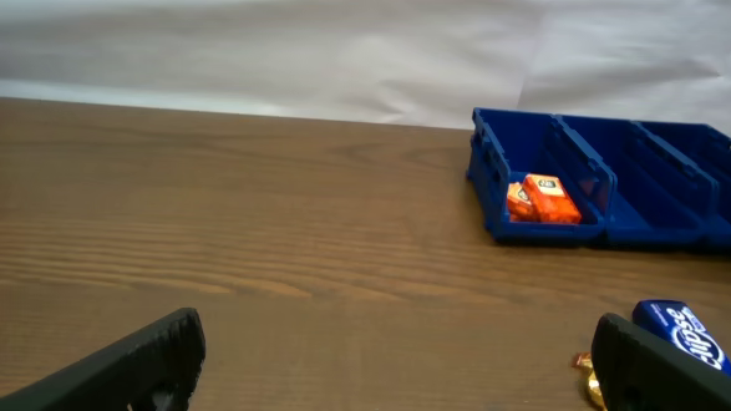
<question>Would moving the gripper 6 inches in its pointing direction leave it still before the blue plastic three-compartment tray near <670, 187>? Write 1 for yes and 0 for no.</question>
<answer>1</answer>
<question>How far to the left or right of where the gripper is pointing is the blue plastic three-compartment tray (inches)?</question>
<answer>10.6 inches right.</answer>
<question>How far laterally do the gripper fingers have to travel to be aligned with the orange pack near <554, 207> (inches)?</question>
<answer>5.4 inches right.</answer>
<question>What about the blue pack near <665, 318>, within 30 inches of the jaw tips? Write 1 for yes and 0 for no.</question>
<answer>1</answer>
